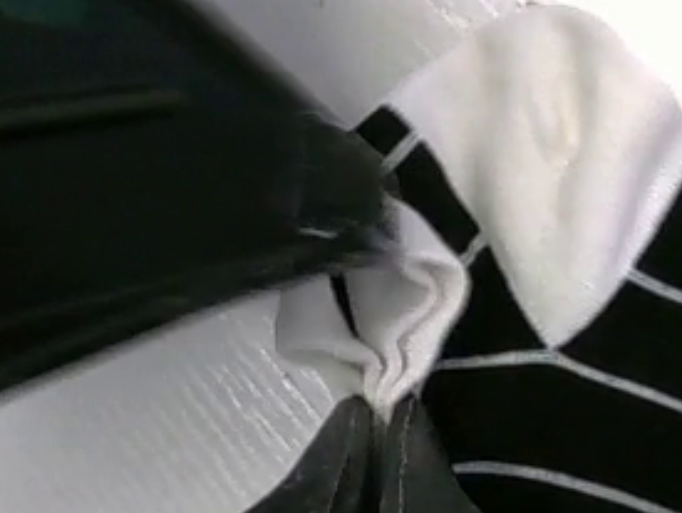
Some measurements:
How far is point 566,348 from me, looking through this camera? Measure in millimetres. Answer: 149 millimetres
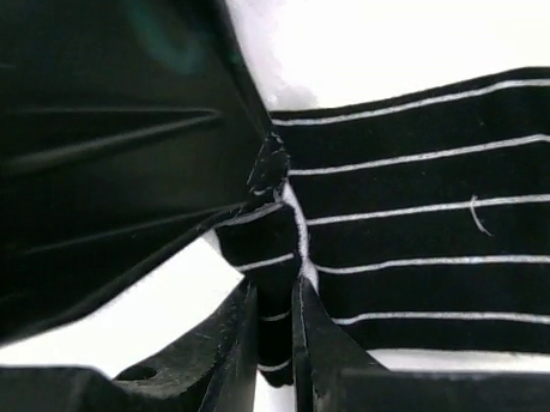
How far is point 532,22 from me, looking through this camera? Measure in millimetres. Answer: 145 millimetres
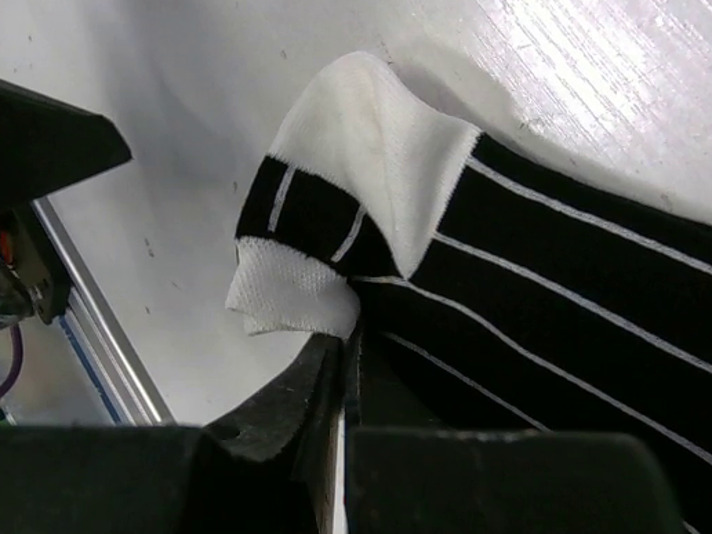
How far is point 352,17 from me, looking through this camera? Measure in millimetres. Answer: 120 millimetres
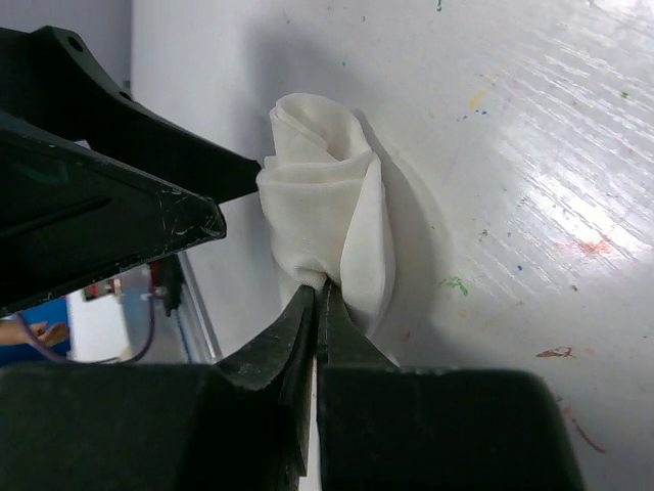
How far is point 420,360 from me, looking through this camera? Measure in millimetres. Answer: 131 millimetres
